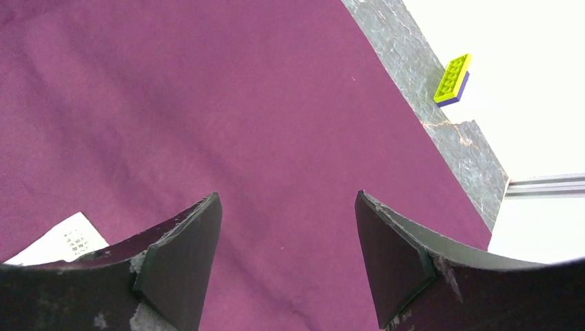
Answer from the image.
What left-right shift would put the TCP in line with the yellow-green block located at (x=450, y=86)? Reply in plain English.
The sideways correction needed to align the end effector with the yellow-green block located at (x=450, y=86) is 24.0 cm to the right.
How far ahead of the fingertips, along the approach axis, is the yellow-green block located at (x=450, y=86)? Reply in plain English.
The forward distance from the fingertips along the gripper's pointing direction to the yellow-green block located at (x=450, y=86) is 29.2 cm.
